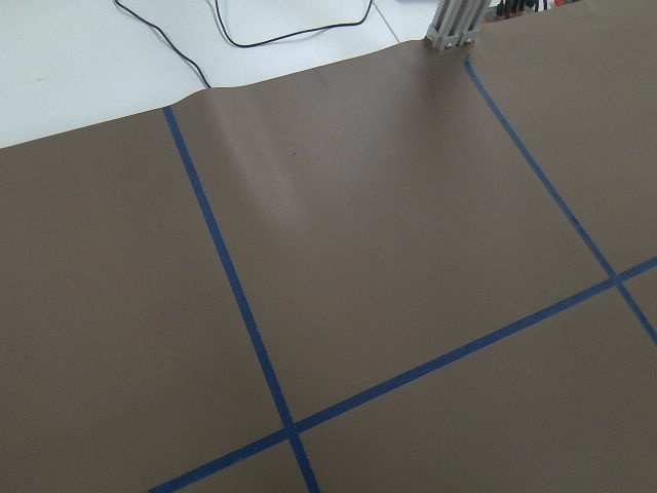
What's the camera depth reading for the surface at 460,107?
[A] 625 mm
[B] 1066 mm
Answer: A
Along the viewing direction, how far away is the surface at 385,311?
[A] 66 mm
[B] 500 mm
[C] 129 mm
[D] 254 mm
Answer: B
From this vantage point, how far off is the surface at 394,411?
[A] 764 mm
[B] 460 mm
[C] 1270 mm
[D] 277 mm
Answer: B
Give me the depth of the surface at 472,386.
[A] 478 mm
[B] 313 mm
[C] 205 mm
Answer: A
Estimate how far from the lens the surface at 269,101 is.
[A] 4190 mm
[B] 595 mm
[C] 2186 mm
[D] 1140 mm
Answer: B
